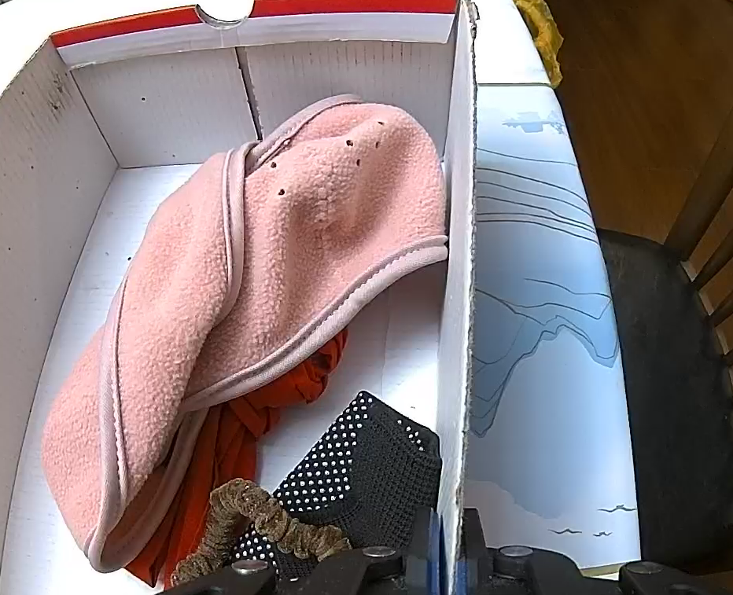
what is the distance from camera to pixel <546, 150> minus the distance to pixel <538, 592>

9.5 in

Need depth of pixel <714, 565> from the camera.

18.9 in

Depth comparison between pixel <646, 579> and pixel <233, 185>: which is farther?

Pixel <233, 185>

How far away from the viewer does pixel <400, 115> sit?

9.4 in

